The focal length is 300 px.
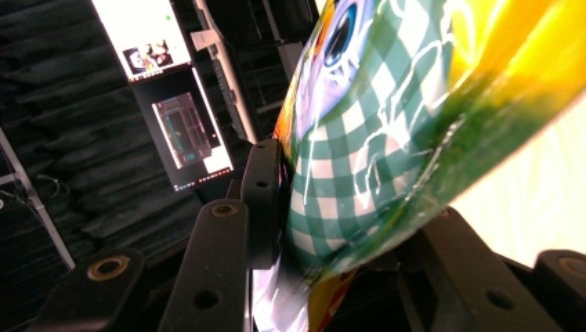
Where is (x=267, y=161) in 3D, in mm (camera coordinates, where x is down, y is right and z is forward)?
(-1, -8, 98)

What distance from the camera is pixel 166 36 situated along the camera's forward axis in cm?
140.0

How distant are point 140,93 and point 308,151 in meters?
1.62

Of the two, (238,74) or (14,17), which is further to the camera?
(14,17)

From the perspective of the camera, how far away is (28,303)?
5.939ft

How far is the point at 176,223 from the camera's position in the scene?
1.95 metres

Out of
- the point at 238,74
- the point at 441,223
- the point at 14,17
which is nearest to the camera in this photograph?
the point at 441,223

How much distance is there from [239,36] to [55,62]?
4.187 ft

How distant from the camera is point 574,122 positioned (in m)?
0.22

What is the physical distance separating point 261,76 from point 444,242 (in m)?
1.72

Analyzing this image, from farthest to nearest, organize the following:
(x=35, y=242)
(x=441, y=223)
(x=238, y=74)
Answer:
(x=35, y=242) → (x=238, y=74) → (x=441, y=223)

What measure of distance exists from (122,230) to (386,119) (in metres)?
2.18

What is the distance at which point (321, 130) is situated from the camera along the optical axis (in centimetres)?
6.8

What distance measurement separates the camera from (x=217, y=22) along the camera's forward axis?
1013 mm

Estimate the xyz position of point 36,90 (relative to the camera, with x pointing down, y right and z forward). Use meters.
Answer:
(-0.419, -1.424, 1.660)

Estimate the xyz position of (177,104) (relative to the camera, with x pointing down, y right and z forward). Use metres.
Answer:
(-0.308, -0.573, 1.507)

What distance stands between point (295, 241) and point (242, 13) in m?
1.14

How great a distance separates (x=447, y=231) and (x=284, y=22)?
1.35 meters

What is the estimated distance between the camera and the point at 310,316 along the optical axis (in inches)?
3.23

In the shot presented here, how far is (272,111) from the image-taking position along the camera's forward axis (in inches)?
61.94

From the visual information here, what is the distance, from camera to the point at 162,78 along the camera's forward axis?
1.47m

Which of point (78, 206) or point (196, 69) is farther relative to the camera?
point (78, 206)

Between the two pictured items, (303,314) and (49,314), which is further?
(303,314)
